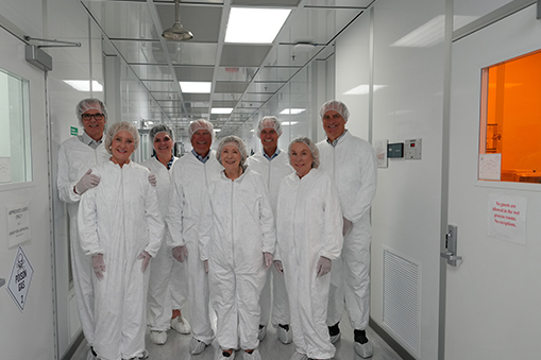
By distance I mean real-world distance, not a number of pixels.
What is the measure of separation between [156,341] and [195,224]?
99 cm

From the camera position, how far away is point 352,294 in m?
2.81

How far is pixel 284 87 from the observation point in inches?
242

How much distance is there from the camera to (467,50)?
2.04m

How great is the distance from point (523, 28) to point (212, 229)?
1.95 metres

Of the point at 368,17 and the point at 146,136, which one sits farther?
the point at 146,136

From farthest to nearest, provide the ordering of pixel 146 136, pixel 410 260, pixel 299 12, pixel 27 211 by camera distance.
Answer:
pixel 146 136, pixel 299 12, pixel 410 260, pixel 27 211

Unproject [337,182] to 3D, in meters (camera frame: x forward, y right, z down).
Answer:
(2.79, 0.48, 0.02)

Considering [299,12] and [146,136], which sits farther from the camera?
[146,136]

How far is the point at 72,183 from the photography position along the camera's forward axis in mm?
2406

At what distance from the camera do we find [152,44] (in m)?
3.96

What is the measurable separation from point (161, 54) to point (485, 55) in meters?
3.44

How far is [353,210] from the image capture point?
8.66 feet

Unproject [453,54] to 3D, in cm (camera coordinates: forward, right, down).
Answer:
(216, 99, -68)

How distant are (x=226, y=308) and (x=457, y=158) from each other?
1.67 m

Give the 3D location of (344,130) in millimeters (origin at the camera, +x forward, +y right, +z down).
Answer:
(2898, 547, -368)

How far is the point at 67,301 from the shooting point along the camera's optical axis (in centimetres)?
260

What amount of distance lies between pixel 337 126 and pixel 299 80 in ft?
8.69

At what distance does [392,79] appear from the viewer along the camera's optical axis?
113 inches

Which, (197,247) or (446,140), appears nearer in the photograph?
(446,140)

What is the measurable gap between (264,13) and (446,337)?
2.64 metres

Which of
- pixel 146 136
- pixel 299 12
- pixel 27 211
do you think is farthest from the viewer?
pixel 146 136

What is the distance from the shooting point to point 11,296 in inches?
71.6
